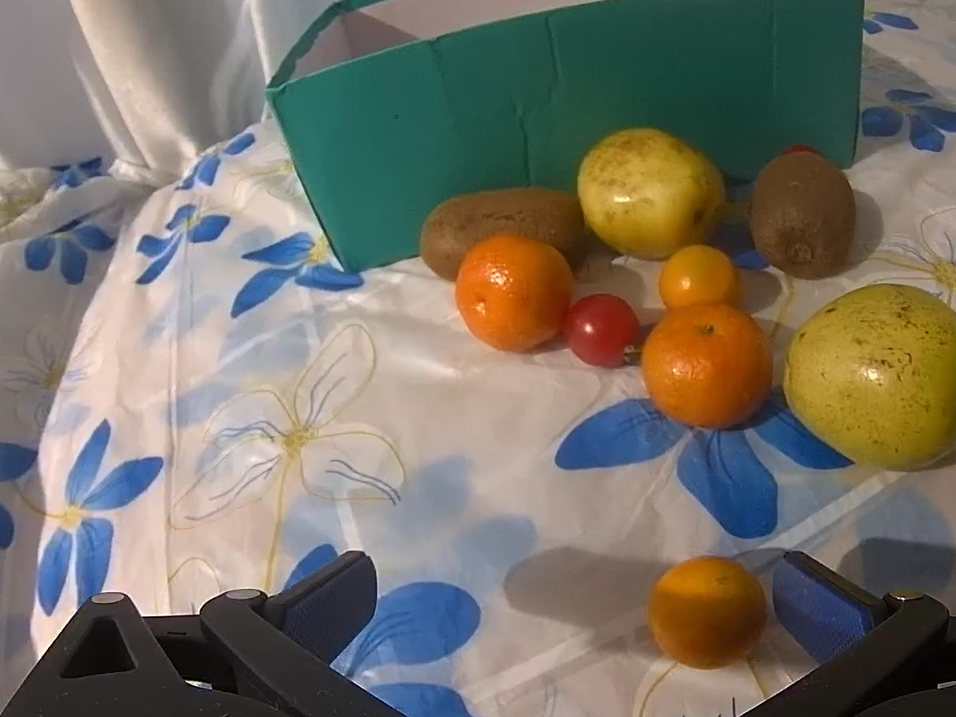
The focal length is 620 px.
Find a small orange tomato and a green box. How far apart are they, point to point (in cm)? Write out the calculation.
Small orange tomato: pixel (697, 275), depth ≈ 22.4 cm
Green box: pixel (470, 76), depth ≈ 23.3 cm
Offset in the image plane ≈ 12.6 cm
Depth offset = 23.3 - 22.4 = 0.9 cm
Distance = √(offset in the image plane² + depth offset²) = √(12.6² + 0.9²) = 12.6 cm
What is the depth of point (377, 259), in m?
0.297
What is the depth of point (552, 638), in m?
0.173
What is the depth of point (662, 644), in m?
0.153
